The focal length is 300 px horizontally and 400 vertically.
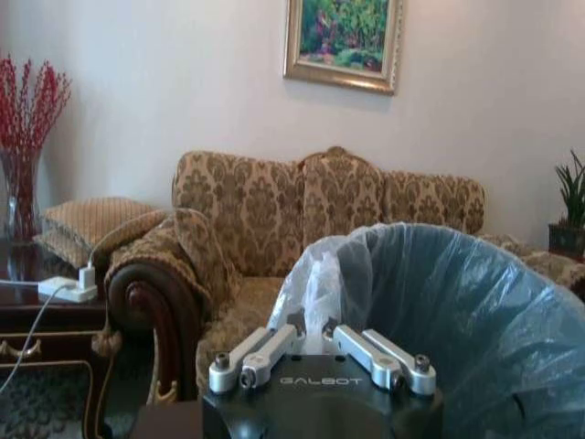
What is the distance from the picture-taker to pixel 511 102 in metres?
2.36

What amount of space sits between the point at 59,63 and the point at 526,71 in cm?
328.0

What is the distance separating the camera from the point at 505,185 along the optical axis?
7.970ft

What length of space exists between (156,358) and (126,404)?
0.46 meters

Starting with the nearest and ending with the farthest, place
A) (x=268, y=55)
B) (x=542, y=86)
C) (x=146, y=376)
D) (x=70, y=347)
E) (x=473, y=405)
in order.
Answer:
1. (x=473, y=405)
2. (x=70, y=347)
3. (x=146, y=376)
4. (x=268, y=55)
5. (x=542, y=86)

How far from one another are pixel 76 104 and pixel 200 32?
810mm

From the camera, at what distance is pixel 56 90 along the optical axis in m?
1.72

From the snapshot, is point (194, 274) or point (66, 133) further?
point (66, 133)

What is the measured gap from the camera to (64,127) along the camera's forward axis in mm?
1769

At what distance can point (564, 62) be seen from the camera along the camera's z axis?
2405 millimetres

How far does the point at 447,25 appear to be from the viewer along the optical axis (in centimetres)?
218.9

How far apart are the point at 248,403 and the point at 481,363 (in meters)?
0.20

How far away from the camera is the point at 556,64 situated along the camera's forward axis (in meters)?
2.40

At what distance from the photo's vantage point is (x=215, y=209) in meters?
1.68

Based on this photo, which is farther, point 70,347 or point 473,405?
point 70,347

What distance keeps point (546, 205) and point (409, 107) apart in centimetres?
143.9

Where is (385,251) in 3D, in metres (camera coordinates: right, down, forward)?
(0.085, 0.020, 0.284)

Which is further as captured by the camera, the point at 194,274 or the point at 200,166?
the point at 200,166

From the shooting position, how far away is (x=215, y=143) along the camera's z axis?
1954 mm

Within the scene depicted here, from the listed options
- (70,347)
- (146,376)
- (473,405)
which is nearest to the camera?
(473,405)

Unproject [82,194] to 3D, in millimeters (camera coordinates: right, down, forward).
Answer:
(-1309, -133, 1818)

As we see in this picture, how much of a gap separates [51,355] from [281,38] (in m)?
1.76

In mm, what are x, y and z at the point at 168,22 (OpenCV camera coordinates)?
(-786, -930, 1830)
